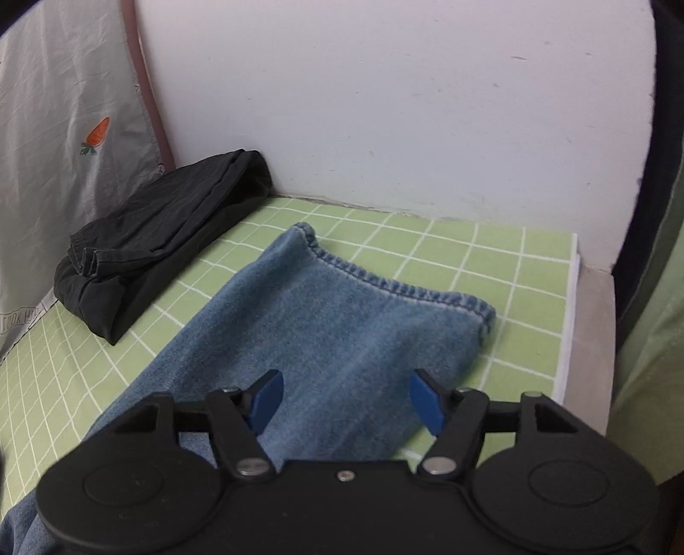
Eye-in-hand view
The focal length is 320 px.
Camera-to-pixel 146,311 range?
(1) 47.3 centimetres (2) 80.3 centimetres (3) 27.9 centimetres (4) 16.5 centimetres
(3)
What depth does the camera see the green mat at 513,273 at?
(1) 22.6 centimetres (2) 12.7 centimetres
(1)
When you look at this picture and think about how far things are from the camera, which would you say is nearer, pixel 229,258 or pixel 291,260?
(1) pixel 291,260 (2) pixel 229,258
(1)
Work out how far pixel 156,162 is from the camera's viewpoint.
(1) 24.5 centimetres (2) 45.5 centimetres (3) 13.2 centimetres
(2)
